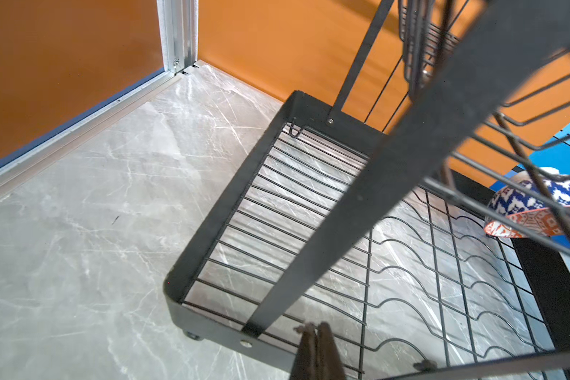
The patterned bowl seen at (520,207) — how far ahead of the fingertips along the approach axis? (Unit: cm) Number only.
18.7
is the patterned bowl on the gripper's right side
Yes.
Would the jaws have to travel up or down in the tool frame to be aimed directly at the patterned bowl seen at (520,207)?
down
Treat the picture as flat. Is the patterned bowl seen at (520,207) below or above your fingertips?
Above.
